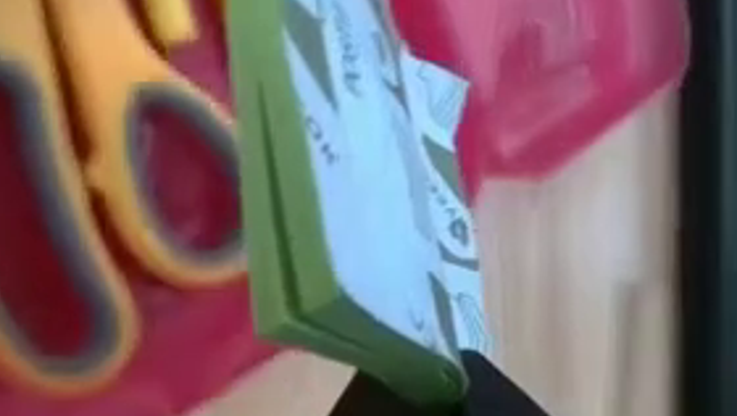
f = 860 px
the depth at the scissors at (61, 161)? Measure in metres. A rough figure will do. It's about 0.16 m away.
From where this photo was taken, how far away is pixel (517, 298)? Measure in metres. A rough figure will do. Looks like 0.29 m.
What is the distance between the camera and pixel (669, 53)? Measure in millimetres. Its depth is about 336 mm.
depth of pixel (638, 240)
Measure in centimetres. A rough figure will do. Depth: 36 cm.
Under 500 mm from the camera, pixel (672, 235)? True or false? True.
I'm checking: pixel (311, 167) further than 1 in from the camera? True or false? True.
